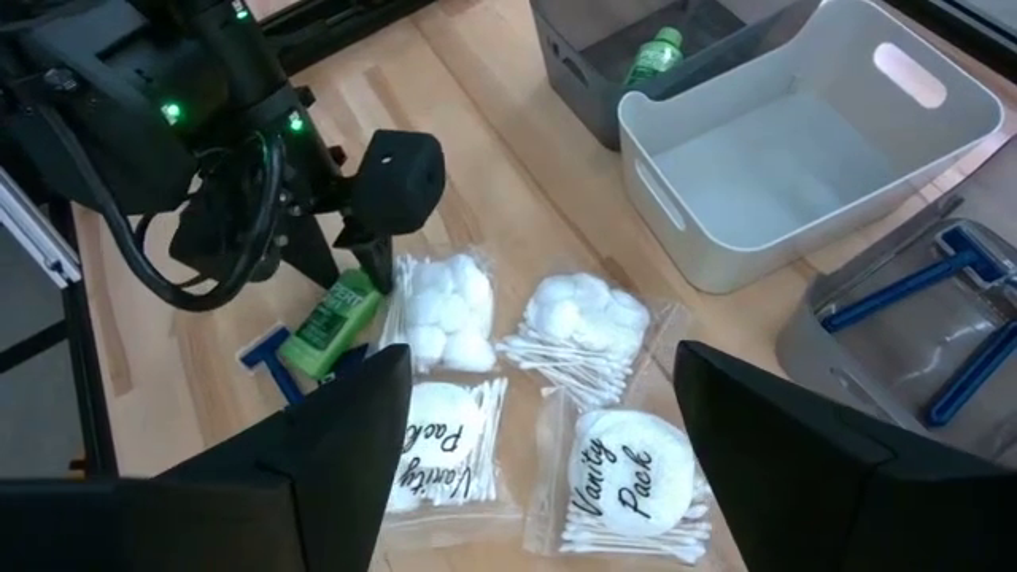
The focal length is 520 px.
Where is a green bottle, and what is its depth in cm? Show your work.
Location: (340, 316)
Edges: (297, 368), (370, 281)
Size in pixels = sqrt((370 - 297)**2 + (368 - 281)**2) = 114 px
Actual size ~ 7.9 cm
Depth = focal length * actual size / size in pixels = 520 * 7.9 / 114 = 36.0 cm
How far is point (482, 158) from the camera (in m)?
0.441
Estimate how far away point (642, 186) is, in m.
0.357
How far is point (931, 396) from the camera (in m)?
0.310
